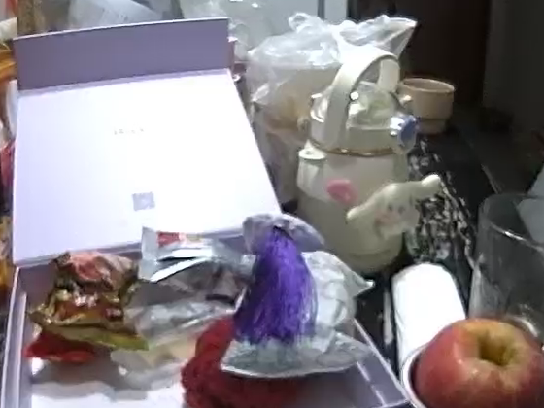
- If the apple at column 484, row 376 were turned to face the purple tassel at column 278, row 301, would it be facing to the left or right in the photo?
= left
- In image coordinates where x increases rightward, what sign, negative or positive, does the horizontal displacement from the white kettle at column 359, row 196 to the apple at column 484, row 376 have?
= positive
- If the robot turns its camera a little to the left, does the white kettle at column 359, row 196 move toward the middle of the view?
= no
